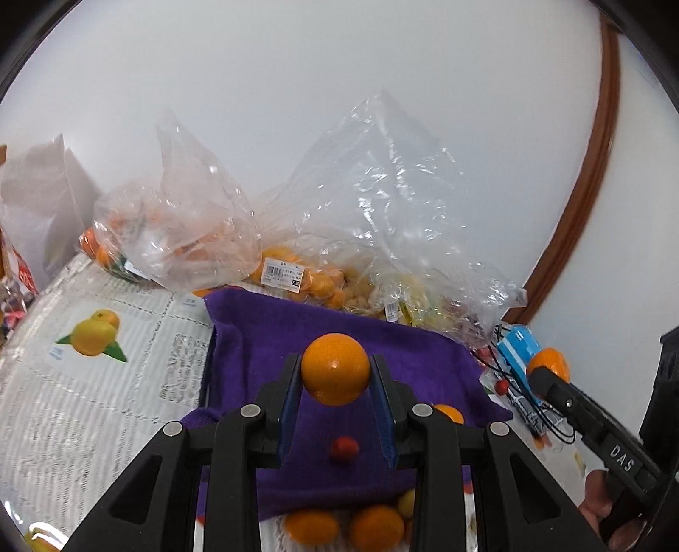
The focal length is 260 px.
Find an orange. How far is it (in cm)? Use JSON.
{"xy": [335, 364], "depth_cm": 10.0}
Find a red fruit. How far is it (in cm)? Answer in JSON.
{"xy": [345, 449], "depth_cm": 17.8}
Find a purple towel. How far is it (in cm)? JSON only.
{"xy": [258, 330], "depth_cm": 26.8}
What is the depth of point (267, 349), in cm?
26.0
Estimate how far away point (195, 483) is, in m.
0.057
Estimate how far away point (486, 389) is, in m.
0.350
